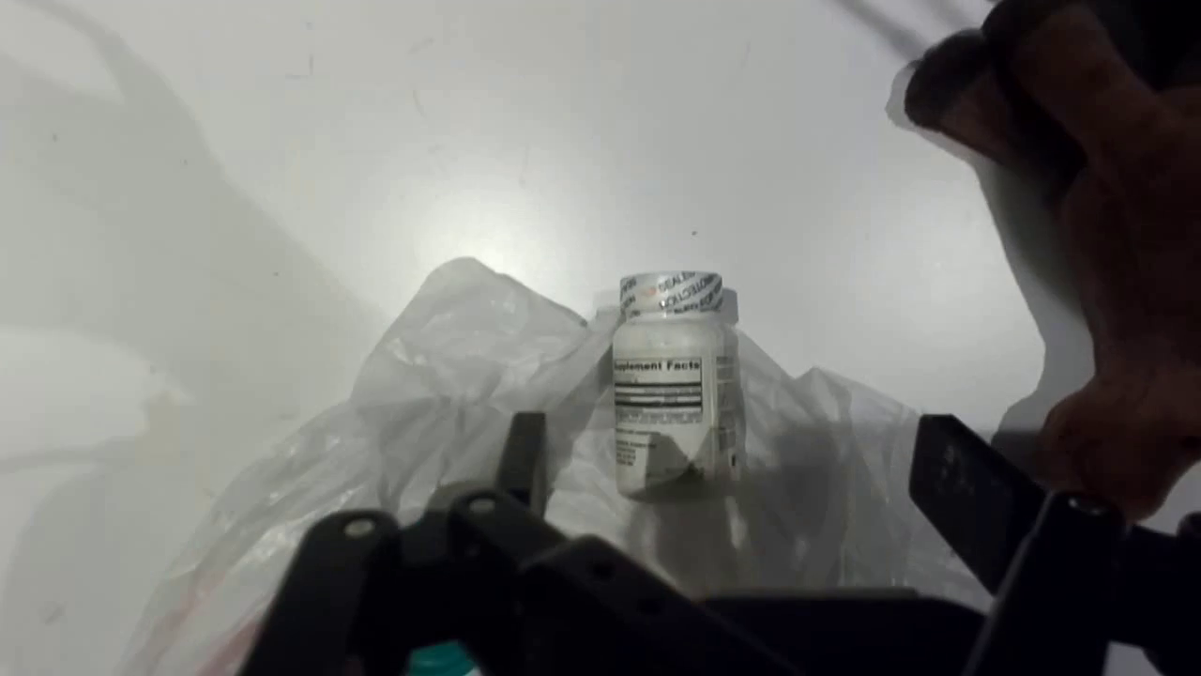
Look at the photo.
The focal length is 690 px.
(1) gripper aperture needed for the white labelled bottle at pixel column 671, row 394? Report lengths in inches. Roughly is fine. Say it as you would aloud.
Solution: two inches
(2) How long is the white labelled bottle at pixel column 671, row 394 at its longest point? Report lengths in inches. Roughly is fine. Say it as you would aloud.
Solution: three inches
